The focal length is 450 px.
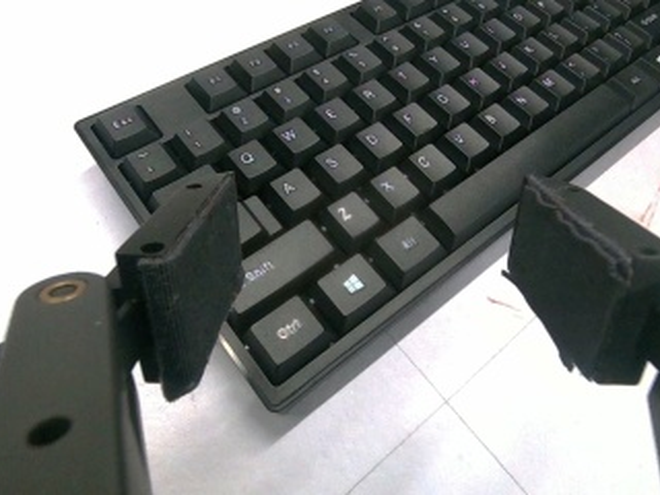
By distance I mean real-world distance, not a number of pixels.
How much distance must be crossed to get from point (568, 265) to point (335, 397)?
80 mm

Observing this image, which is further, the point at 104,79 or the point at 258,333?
the point at 104,79

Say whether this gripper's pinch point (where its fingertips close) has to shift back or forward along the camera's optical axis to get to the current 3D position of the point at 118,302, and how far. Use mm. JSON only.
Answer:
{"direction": "back", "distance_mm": 29}

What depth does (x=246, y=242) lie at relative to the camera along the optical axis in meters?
0.142

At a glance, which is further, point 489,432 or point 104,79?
point 104,79

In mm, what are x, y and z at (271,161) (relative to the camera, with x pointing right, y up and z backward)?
(-20, 30, -156)

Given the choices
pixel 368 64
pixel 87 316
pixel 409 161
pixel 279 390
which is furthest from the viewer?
pixel 368 64

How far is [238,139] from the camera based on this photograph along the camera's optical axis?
16.4 cm

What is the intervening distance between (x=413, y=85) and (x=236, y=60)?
2.83 inches

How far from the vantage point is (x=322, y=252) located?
0.462 ft

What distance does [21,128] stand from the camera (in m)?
0.184

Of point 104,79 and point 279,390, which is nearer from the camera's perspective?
point 279,390

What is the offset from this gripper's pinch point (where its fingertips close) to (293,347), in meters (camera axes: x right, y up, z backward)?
(-0.019, -0.033, -0.019)

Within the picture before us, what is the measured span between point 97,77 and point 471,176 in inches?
6.58

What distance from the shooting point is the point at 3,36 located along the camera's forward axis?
0.211 m

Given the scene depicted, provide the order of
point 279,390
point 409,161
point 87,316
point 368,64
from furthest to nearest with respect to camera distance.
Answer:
point 368,64 > point 409,161 > point 279,390 > point 87,316

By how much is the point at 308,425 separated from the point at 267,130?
104 mm

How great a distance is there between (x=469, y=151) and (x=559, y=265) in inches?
3.39

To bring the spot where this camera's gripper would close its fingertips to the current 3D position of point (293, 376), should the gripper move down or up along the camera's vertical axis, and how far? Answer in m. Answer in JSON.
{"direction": "down", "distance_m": 0.041}

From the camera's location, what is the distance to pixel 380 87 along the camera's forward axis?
0.178 metres

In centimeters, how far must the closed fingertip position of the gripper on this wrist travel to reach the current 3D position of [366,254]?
4.1

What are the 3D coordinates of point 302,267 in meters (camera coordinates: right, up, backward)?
(-0.008, -0.006, -0.138)

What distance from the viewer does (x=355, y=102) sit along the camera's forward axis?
0.578 feet

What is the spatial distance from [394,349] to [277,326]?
0.134 ft

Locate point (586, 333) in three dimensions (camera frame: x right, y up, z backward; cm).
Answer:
(4.7, -1.6, -8.0)

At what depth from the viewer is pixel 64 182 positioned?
0.566 ft

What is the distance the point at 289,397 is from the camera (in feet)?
0.405
